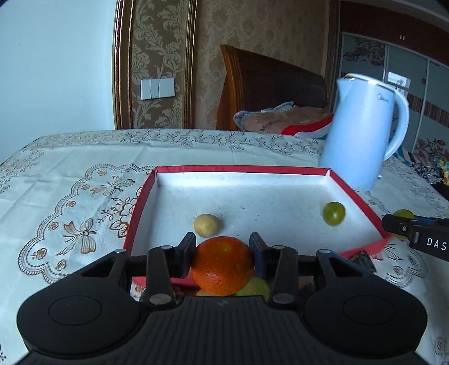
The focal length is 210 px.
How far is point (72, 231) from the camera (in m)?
0.227
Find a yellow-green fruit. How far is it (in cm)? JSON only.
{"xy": [256, 287], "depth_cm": 16.3}
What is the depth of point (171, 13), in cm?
71.3
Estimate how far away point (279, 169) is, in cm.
35.5
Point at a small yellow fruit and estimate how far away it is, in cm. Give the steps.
Location: (206, 225)
Edge pixels: (195, 218), (217, 232)
Span in the image = √((217 - 195)² + (232 - 218)²) = 26 px
Actual span ≈ 3.0 cm
Depth = focal length × actual span / span in the image = 210 × 3.0 / 26 = 24.2 cm
